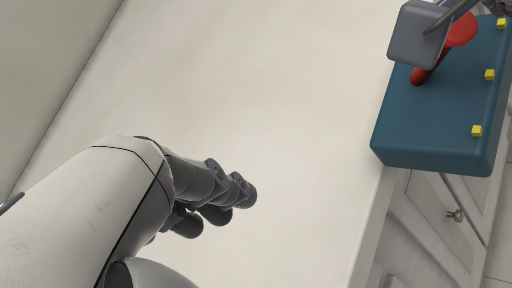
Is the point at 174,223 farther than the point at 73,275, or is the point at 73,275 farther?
the point at 174,223

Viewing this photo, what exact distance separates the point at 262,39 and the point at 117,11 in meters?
0.639

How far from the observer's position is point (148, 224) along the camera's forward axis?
115 millimetres

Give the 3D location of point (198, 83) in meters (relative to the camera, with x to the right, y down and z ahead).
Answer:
(-0.110, -0.116, 0.832)

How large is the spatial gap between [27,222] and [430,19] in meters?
0.169

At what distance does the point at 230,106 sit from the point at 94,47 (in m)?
0.635

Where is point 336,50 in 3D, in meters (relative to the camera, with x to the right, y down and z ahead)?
(0.123, -0.143, 0.664)

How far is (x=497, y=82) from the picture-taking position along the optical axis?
0.437 m

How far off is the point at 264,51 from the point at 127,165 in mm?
669

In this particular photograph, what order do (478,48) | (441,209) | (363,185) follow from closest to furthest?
(478,48) < (363,185) < (441,209)

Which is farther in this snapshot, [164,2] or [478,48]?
[164,2]

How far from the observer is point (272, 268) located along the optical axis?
54.3 centimetres

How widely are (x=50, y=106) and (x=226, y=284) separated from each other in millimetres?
785

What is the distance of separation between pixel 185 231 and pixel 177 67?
28.51 inches

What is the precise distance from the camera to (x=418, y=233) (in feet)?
2.494

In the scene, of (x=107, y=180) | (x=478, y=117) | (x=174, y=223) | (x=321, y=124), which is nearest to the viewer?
(x=107, y=180)

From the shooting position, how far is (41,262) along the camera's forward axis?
79mm

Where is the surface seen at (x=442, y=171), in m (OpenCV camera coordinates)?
(0.202, 0.030, 0.468)

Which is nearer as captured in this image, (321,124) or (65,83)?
(321,124)

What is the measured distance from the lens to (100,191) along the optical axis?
10.4cm

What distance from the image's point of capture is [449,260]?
911 millimetres

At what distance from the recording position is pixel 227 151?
69.3 cm

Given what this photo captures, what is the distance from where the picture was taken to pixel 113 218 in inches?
3.98
